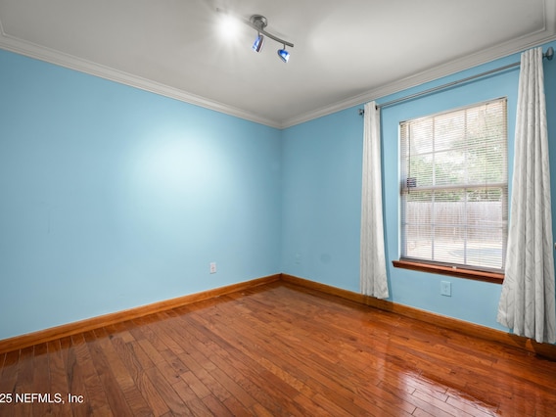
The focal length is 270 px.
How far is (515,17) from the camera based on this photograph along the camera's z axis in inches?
74.7

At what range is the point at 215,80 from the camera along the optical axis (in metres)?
3.03

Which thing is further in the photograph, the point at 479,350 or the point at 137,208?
the point at 137,208

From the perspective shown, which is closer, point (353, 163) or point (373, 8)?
point (373, 8)

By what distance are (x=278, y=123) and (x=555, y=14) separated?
129 inches

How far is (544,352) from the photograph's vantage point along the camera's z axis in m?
2.02

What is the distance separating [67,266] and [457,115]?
3999mm

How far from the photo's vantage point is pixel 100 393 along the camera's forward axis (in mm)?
1764

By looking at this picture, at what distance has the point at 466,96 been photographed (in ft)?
8.15

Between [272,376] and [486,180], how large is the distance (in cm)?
248

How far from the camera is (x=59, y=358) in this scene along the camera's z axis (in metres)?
2.18

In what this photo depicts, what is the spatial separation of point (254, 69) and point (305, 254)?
2.54 meters

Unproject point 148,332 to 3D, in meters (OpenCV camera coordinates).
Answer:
(-1.22, 1.17, 2.62)

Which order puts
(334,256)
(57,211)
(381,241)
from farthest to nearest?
(334,256) → (381,241) → (57,211)

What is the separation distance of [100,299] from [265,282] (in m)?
2.16

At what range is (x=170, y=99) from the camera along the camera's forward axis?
3.28m

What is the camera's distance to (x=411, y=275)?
9.35 feet

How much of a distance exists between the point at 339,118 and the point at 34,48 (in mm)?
3159

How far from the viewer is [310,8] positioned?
1881mm

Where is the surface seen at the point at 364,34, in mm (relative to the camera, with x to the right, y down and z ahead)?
(704, -1404, 2150)

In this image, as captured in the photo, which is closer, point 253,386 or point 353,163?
point 253,386

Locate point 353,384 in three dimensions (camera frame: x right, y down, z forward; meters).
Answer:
(0.51, 1.17, 1.78)

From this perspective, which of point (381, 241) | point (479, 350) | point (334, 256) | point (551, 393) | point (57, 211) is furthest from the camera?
point (334, 256)
